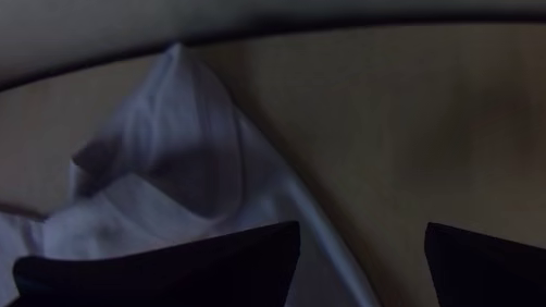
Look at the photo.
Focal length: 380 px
### How long would a straight line from the spot at 292,196 to the spot at 447,131 be? (Unit: centimeters) No need to be exact.
roughly 7 centimeters

### Looking at this photo, is the spot at 320,3 or the spot at 407,172 farther from where the picture was taken?
the spot at 320,3

### Estimate depth: the spot at 389,298. (Unit: centimeters) No need to be exact.
roughly 13 centimeters

### Compute the depth of the spot at 248,120 in camera coordinates. (Unit: centimeters) No need to be exact.
roughly 17 centimeters

